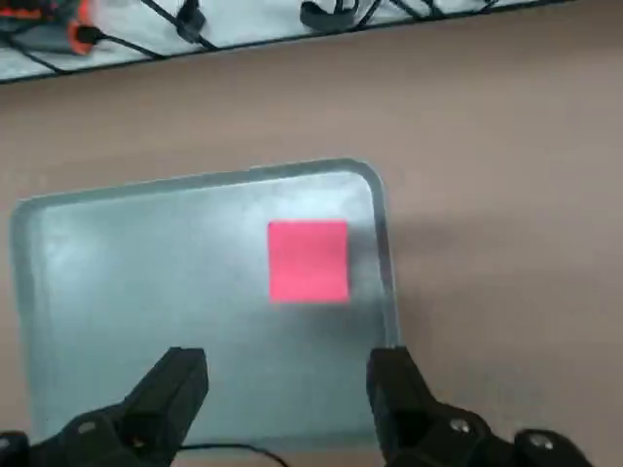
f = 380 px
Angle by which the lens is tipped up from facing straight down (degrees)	6
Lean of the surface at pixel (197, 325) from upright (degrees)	90
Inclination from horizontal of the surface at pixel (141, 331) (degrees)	0
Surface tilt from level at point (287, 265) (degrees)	3
